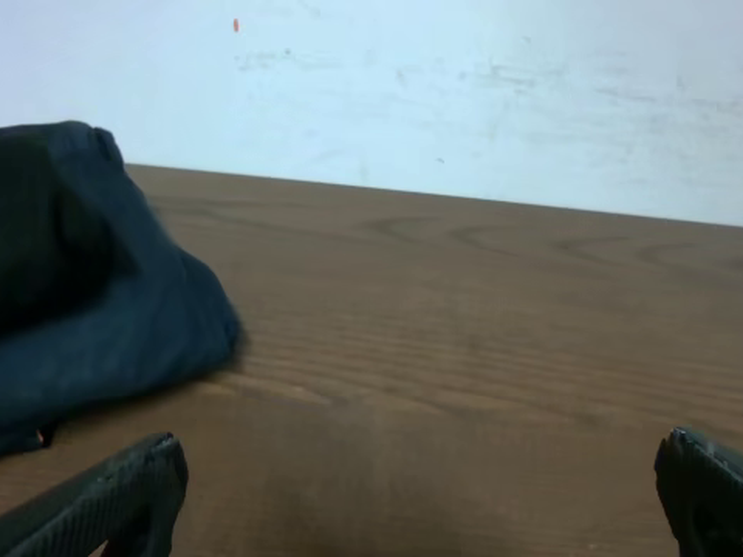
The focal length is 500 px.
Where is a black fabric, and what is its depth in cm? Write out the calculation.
Location: (19, 245)
Edges: (19, 136), (19, 327)
Apparent size = 327 - 136 = 191 px
Actual size: about 9.3 cm
Distance from the camera = focal length * actual size / apparent size = 500 * 9.3 / 191 = 24.3 cm
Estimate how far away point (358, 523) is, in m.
0.26
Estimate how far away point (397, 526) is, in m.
0.26
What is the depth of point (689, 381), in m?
0.38
